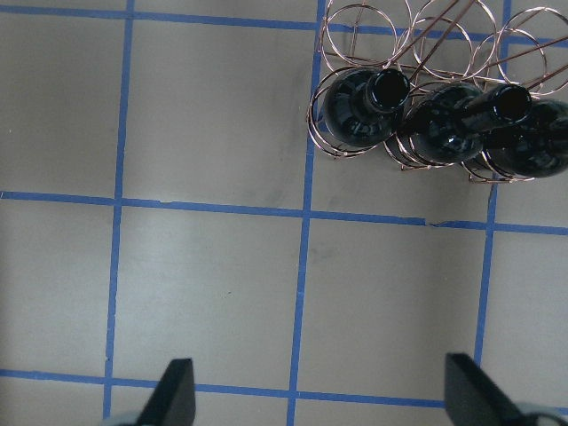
Need depth of pixel 431,343 from the camera. Answer: 21.2 inches
Say how far pixel 266,111 is from pixel 485,173. Answer: 11.4 inches
How far does pixel 485,173 lie from the point of view of this shot? Answer: 20.6 inches
What is the Euclidean distance between pixel 431,343 and pixel 332,217? Answer: 8.3 inches
Along the viewing direction, how far away is pixel 266,111? Answer: 20.7 inches
Depth to pixel 332,217, please. Answer: 20.9 inches
